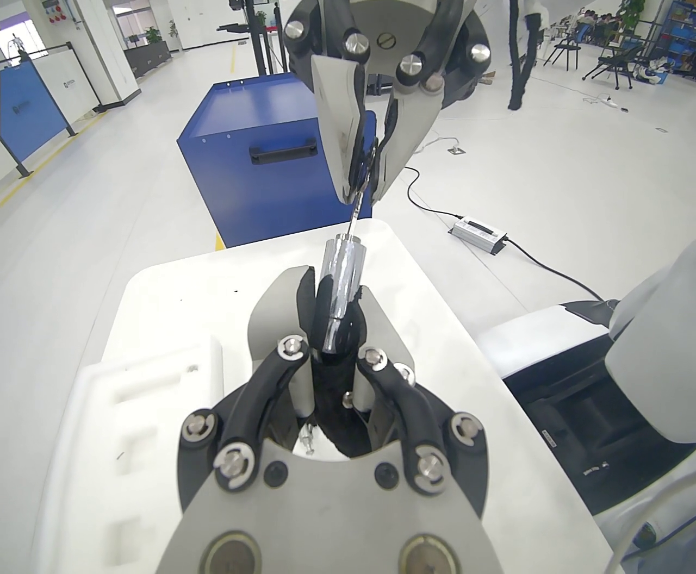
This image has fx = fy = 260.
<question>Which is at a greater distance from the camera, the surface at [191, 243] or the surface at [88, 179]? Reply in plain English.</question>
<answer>That would be the surface at [88, 179].</answer>
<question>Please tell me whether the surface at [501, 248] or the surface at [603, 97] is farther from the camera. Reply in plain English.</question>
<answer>Looks like the surface at [603, 97].</answer>
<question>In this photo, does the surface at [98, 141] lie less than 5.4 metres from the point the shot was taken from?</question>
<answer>Yes</answer>
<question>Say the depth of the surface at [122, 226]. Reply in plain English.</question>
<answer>1.82 metres or so.</answer>
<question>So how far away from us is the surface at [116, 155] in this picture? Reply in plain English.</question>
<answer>Maybe 2.86 metres.</answer>
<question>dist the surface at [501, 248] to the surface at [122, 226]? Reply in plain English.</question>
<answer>Best guess: 2.51 metres.</answer>
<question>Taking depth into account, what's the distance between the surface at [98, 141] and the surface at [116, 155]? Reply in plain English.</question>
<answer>Looks like 1.02 metres.</answer>
